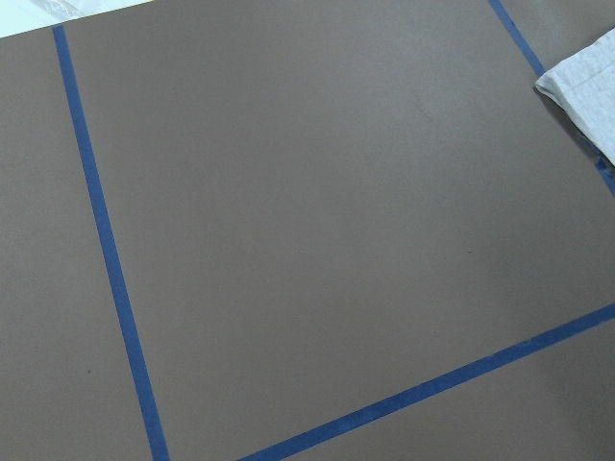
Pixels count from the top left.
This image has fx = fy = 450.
<question>distance from pixel (278,85) to pixel (496,389)?
[A] 0.541 meters [B] 0.165 meters [C] 0.299 meters [D] 0.091 meters</question>
<answer>[C]</answer>
<question>How far does pixel (579,424) lie from the point of view of this shot?
[A] 0.314 meters [B] 0.187 meters [C] 0.527 meters</question>
<answer>[A]</answer>
<question>Now determine: pixel (460,38) or pixel (496,389), which is farther from the camera?
[A] pixel (460,38) [B] pixel (496,389)</question>
<answer>[A]</answer>
<question>Check whether the distance from the camera to pixel (578,216) exceeds 0.7 meters.
[A] Yes [B] No</question>
<answer>[B]</answer>
<question>What's the z-distance of pixel (278,85) from the camera?
[A] 0.392 meters [B] 0.586 meters [C] 0.876 meters</question>
<answer>[A]</answer>
